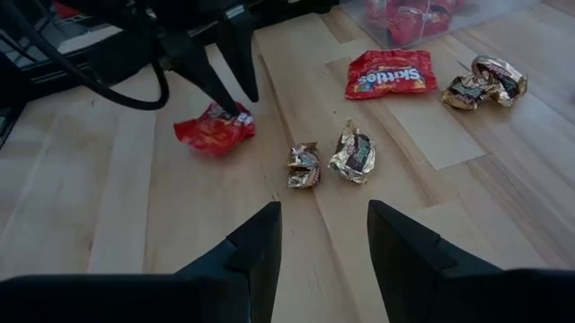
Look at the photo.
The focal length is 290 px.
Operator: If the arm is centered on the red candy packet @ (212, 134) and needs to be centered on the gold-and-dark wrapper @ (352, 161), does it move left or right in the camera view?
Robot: Right
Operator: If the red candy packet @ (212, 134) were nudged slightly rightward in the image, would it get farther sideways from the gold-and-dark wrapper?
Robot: No
